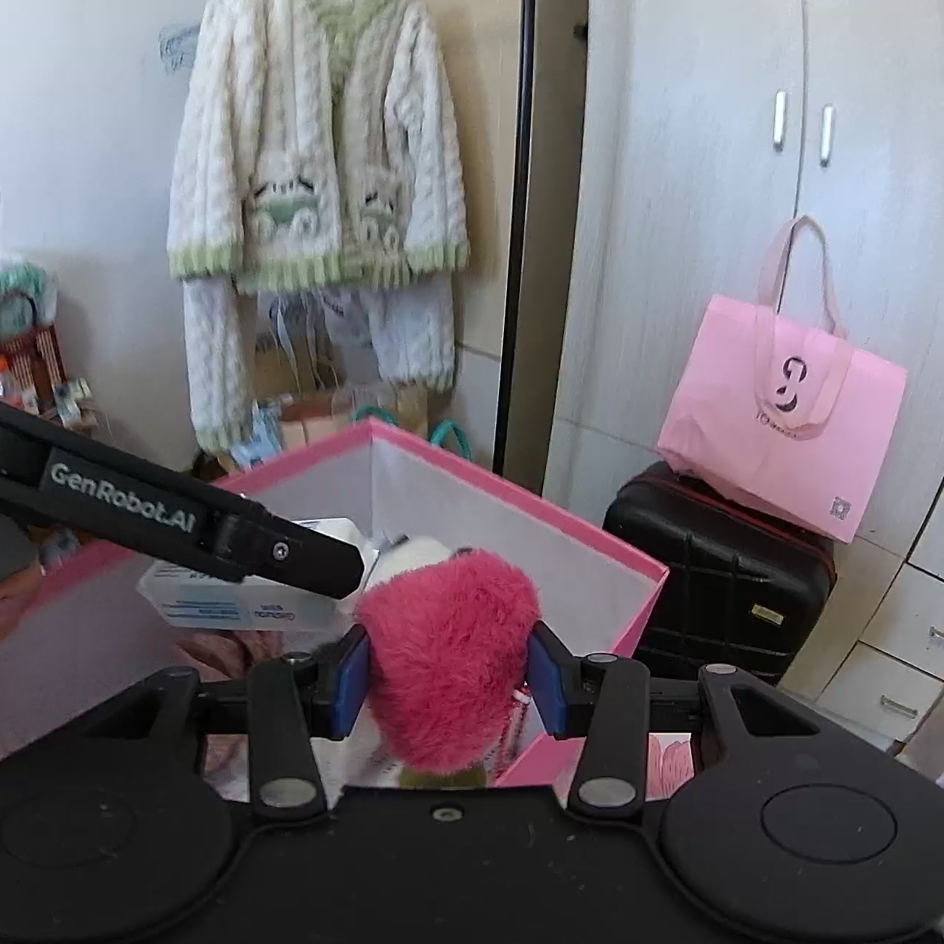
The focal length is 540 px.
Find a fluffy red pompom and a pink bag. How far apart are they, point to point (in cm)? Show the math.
Fluffy red pompom: at (446, 627), depth ≈ 12.8 cm
Pink bag: at (782, 414), depth ≈ 61.0 cm
Difference across the image ≈ 47.5 cm
Depth difference = 61.0 - 12.8 = 48.2 cm
Total distance = sqrt(difference across the image^2 + depth difference^2) = sqrt(47.5^2 + 48.2^2) = 67.7 cm
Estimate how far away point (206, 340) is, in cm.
84.4
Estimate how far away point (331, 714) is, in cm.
9.5
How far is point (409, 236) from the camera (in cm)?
91.1
